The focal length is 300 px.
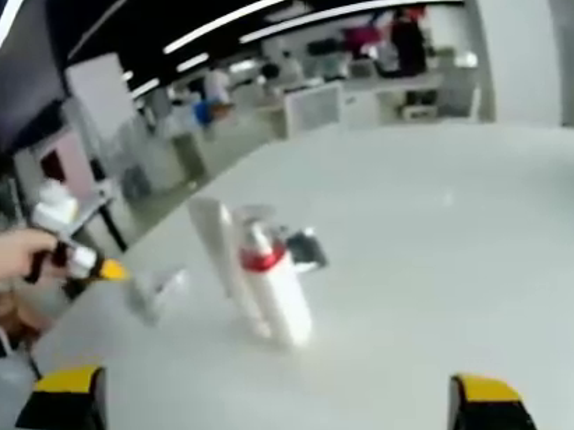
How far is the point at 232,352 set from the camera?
327mm

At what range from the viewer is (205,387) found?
0.29 meters

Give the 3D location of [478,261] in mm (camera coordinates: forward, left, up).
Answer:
(339, -261, -58)

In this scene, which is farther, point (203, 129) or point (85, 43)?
point (85, 43)

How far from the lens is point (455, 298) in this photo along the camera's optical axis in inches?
11.90

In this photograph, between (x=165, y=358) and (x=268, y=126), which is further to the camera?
(x=268, y=126)

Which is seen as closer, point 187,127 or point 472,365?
point 472,365

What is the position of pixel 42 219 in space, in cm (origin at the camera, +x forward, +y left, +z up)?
(32.0, 35.1, 0.2)

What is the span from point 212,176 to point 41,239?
2.87 metres

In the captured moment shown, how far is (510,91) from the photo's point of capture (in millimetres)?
1879

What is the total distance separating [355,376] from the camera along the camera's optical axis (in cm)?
25.8

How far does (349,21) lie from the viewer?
439.8 centimetres

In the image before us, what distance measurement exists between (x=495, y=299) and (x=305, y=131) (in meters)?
1.79

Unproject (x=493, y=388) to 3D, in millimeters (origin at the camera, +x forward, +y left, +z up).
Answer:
(68, -70, -56)

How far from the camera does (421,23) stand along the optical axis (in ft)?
13.93

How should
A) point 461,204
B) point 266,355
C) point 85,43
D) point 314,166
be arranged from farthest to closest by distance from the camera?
point 85,43
point 314,166
point 461,204
point 266,355

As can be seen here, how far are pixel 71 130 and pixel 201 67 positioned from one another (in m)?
5.50

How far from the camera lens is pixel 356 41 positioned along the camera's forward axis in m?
4.43

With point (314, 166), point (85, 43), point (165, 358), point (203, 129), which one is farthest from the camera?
point (85, 43)

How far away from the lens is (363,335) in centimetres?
30.0

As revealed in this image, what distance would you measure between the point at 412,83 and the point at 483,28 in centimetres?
89.3

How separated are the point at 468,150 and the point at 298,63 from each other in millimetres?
5192

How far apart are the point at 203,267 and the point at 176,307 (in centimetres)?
10.4
